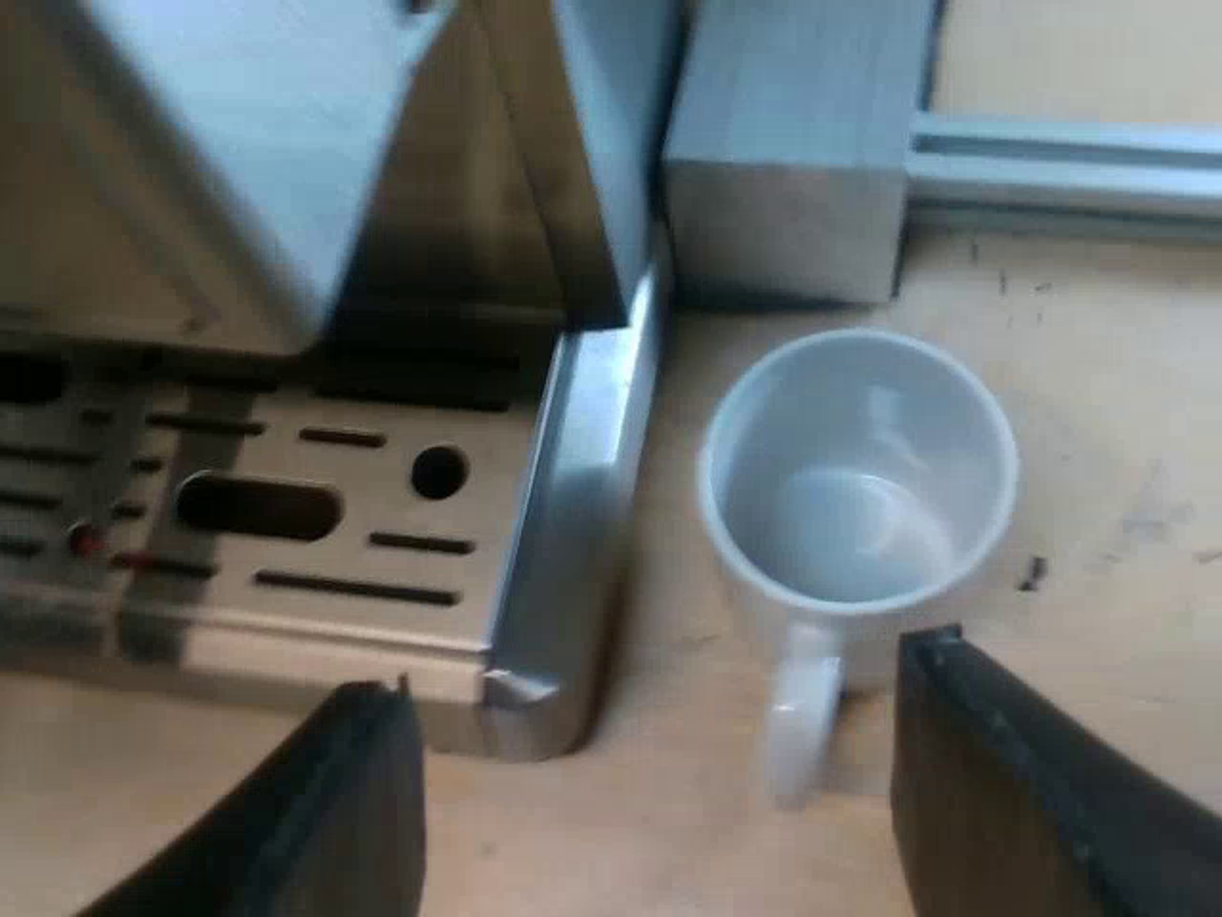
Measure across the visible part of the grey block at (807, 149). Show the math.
True size: about 7.7 cm
Endpoints: (668, 131), (908, 163)
Size in pixels = sqrt((908 - 668)^2 + (163 - 131)^2) = 242 px
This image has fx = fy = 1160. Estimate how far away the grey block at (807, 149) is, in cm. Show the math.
Distance = focal length * true size / size in pixels = 1160 * 7.7 / 242 = 36.9 cm
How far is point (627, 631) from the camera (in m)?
0.398
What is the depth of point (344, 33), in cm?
18.7
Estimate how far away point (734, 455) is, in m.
0.338
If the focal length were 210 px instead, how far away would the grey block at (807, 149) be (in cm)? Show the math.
Distance = focal length * true size / size in pixels = 210 * 7.7 / 242 = 6.7 cm
